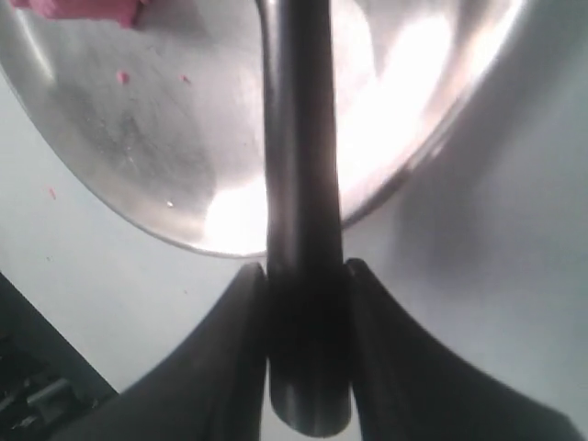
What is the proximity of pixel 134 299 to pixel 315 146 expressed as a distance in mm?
196

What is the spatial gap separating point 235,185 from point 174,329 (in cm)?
10.8

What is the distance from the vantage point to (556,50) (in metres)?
0.10

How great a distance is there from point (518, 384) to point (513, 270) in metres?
0.04

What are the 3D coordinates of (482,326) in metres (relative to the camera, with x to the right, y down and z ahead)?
(0.056, 0.038, 0.135)

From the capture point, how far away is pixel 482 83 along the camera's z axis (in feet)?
0.38

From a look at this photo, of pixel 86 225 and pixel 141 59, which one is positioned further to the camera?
pixel 86 225

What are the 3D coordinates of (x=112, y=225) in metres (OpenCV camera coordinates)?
(-0.100, 0.015, 0.252)

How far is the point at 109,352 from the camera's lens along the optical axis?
29.9 centimetres

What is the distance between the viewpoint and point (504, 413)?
61 millimetres

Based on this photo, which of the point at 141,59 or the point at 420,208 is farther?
the point at 141,59

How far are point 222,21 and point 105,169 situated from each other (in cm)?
9.6

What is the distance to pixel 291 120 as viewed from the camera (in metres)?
0.10

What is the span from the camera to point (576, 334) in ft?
0.39

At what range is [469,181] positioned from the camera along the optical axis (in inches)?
4.91

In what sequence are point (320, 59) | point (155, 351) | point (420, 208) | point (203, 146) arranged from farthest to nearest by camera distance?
point (155, 351), point (203, 146), point (420, 208), point (320, 59)

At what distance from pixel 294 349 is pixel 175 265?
133 millimetres

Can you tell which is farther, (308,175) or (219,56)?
(219,56)

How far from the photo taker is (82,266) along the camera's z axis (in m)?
0.29

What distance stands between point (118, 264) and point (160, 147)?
9.7 centimetres

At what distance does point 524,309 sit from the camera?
0.414ft

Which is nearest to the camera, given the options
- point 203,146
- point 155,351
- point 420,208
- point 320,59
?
point 320,59

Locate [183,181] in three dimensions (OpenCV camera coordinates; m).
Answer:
(-0.046, -0.007, 0.192)
